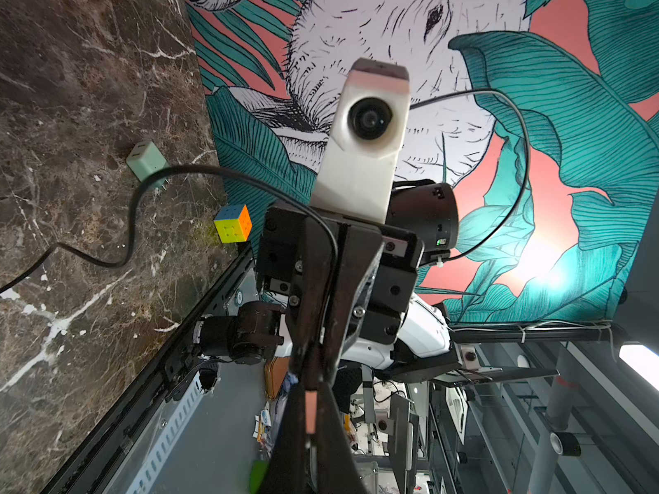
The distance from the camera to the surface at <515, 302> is 76.6 cm.
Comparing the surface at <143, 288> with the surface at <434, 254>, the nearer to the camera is the surface at <434, 254>.
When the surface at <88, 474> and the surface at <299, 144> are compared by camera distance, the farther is the surface at <299, 144>.
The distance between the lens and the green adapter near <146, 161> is 34.2 cm.
